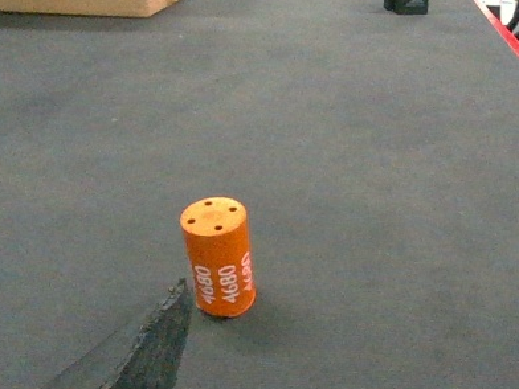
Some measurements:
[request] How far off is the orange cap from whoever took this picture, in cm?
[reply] 35.9
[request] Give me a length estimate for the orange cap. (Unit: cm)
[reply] 8.8
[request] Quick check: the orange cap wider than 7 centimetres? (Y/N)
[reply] N
